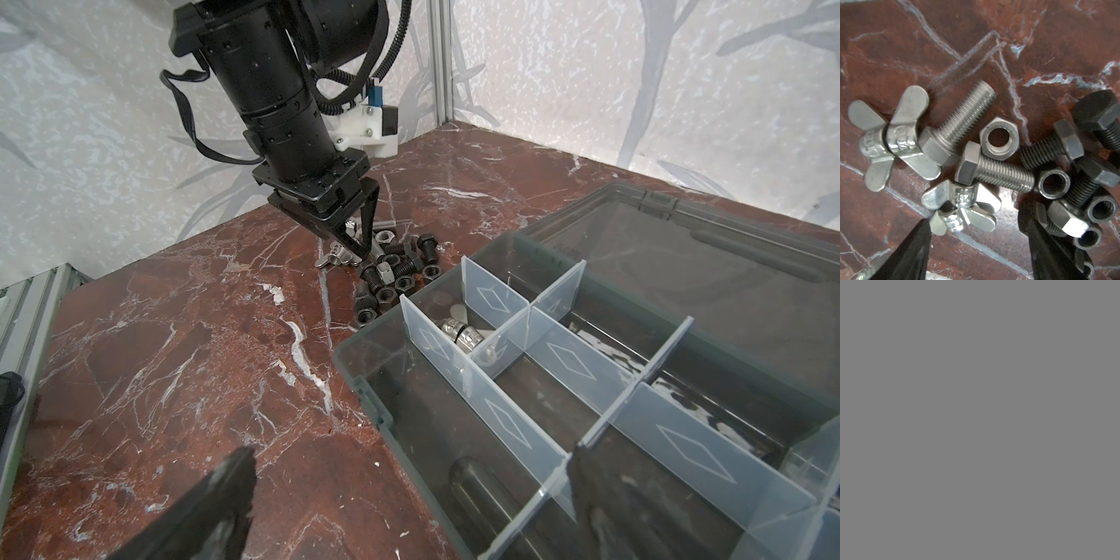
Query: Is the wing nut at (966, 218) less than 4 cm from where the fingers end?
Result: Yes.
